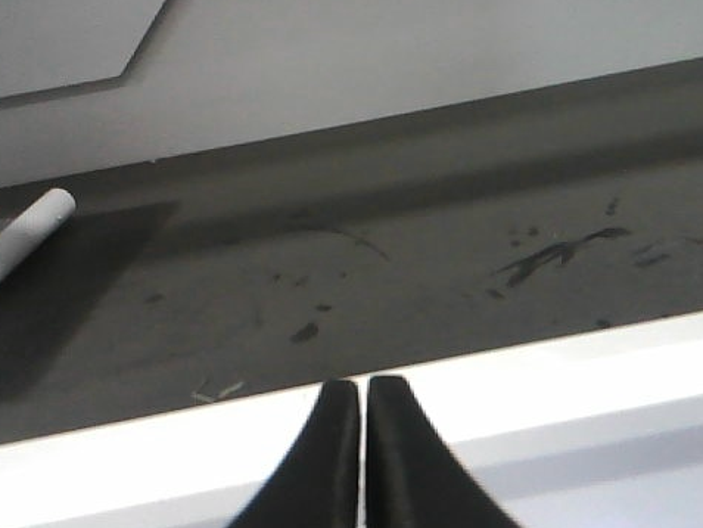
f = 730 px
How far from the camera would you say the surface at (176,68) is? Tell me briefly.
Answer: About 103.9 cm.
Tell me how far into the scene the surface at (84,118) sits, measured from the camera. Answer in a sentence.
Answer: That's 106.4 cm.
How far off is the surface at (380,227) from whoever took this picture? Answer in a sentence.
Answer: The surface at (380,227) sits about 67.0 cm away.
Depth comparison between the surface at (148,73) and the surface at (266,431): which is farther? Tell me briefly.
Answer: Looks like the surface at (148,73).
Find the depth of the surface at (180,121). Answer in a sentence.
Answer: The surface at (180,121) sits about 107.5 cm away.
